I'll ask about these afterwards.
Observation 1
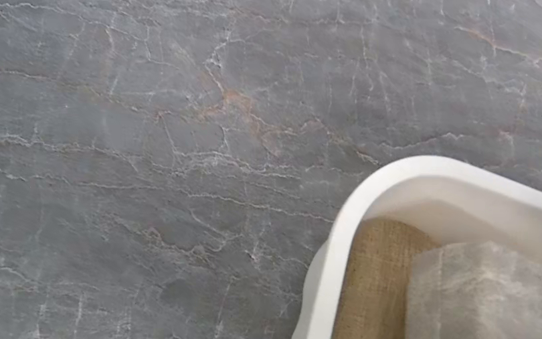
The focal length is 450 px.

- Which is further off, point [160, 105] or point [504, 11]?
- Point [504, 11]
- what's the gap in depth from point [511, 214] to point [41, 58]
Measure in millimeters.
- 30 mm
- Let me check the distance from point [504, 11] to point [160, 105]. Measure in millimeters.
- 257 mm
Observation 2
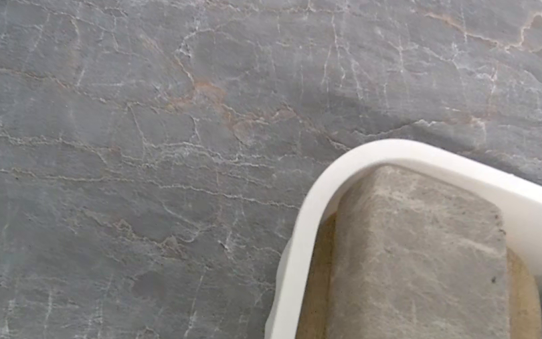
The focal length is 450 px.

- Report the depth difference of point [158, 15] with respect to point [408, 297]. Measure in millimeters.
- 98 mm
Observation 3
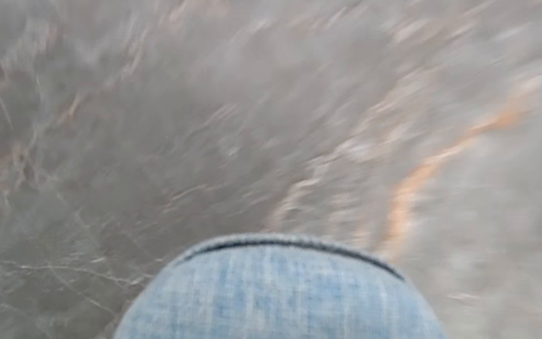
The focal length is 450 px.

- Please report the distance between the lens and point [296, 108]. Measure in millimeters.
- 166 mm
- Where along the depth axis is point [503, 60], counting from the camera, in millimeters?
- 191 mm
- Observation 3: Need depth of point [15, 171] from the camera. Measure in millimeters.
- 141 mm
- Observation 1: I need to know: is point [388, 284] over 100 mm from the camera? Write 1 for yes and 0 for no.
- 1
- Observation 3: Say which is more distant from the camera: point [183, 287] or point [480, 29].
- Point [480, 29]
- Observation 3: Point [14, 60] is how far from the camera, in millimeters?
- 146 mm
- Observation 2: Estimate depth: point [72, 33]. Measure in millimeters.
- 238 mm
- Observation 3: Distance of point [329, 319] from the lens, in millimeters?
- 69 mm
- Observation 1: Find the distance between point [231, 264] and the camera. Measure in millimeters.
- 219 mm
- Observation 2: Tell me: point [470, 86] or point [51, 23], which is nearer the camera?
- Point [51, 23]
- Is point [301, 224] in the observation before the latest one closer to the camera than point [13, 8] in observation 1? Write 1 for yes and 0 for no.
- 1
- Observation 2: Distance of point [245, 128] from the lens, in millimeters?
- 250 mm
